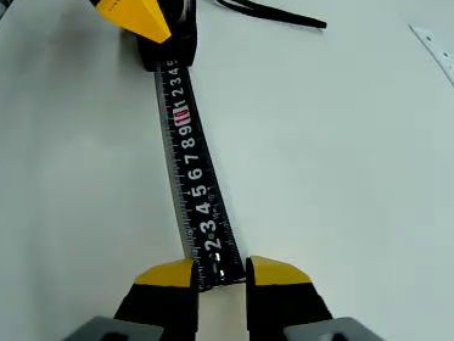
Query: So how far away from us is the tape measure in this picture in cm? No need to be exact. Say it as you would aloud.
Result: twelve centimetres
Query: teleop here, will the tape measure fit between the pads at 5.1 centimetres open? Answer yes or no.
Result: yes
